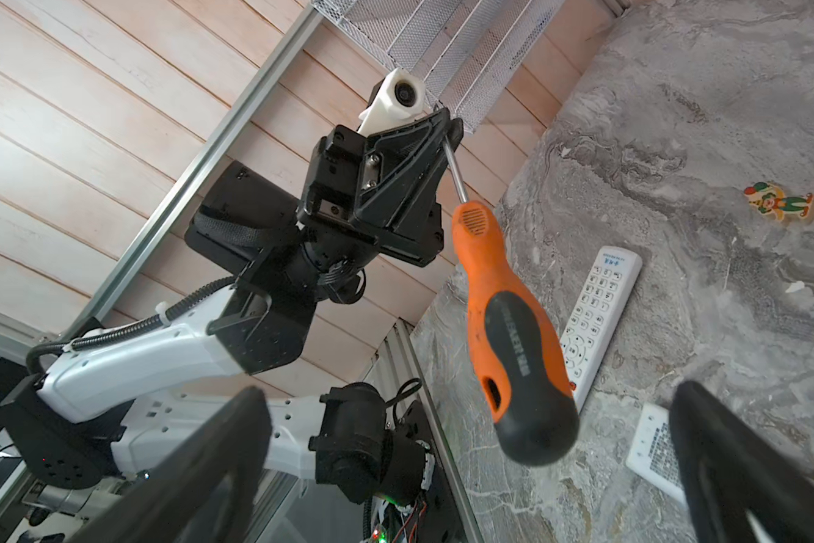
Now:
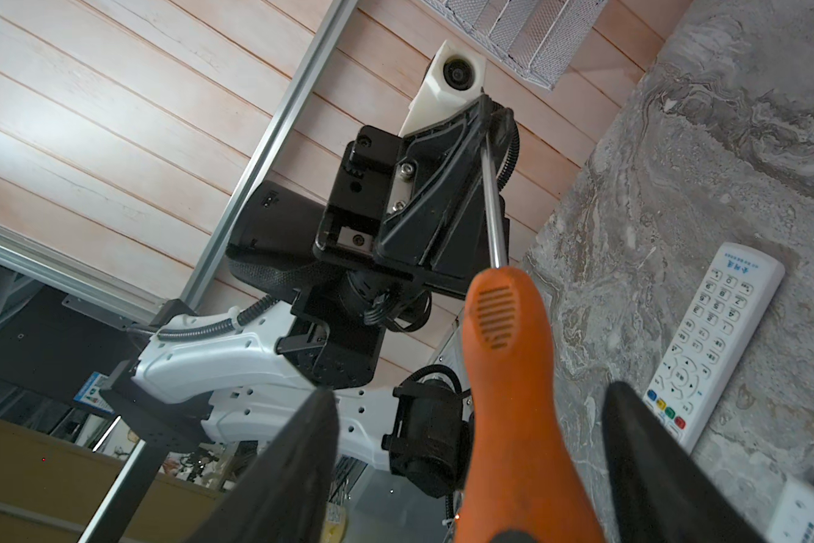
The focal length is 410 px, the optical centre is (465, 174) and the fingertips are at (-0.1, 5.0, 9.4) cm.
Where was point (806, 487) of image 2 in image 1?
[655, 406]
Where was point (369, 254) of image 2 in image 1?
[342, 221]
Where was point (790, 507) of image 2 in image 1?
[645, 422]
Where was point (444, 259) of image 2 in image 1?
[404, 225]
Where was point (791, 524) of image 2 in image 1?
[646, 433]
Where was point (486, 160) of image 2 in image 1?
[448, 150]
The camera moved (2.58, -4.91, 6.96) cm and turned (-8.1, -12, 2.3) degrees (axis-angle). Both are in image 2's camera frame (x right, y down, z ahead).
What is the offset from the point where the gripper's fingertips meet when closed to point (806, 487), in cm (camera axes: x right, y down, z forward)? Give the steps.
Match in image 1: (655, 406)
Lens distortion: small
Without the rotation = (655, 406) rotated by (8.1, 12, -2.3) degrees = (763, 349)
Disparity in y = 349 - 487 = -138 px
Pixels from centre = 349 - 174 = 175 px
Depth = (focal length * move down - pixels from centre * move ahead) / disparity = (410 * (-4.91) - 175 * 6.96) / (-138) = (-2013.1 - 1218) / (-138) = -3231.1 / (-138) = 23.4 cm
Right of the camera: about 19.6 cm
Down from the camera: about 16.7 cm
Offset = (right, down, depth) - fingertips = (19.6, 16.7, 23.4) - (-0.1, 5.0, 9.4) = (19.7, 11.7, 14.0) cm
Between the fingers? no
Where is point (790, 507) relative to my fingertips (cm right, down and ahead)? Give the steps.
Match in image 1: (645, 422)
Lens distortion: small
Without the rotation = (645, 422) rotated by (8.1, 12, -2.3) degrees = (750, 364)
Disparity in y = 364 - 507 = -143 px
Pixels from centre = 364 - 174 = 190 px
Depth = (focal length * move down - pixels from centre * move ahead) / disparity = (410 * (-4.91) - 190 * 6.96) / (-143) = (-2013.1 - 1322.4) / (-143) = -3335.5 / (-143) = 23.3 cm
Right of the camera: about 18.6 cm
Down from the camera: about 17.8 cm
Offset = (right, down, depth) - fingertips = (18.6, 17.8, 23.3) - (-0.1, 5.0, 9.4) = (18.7, 12.8, 13.9) cm
Between the fingers? no
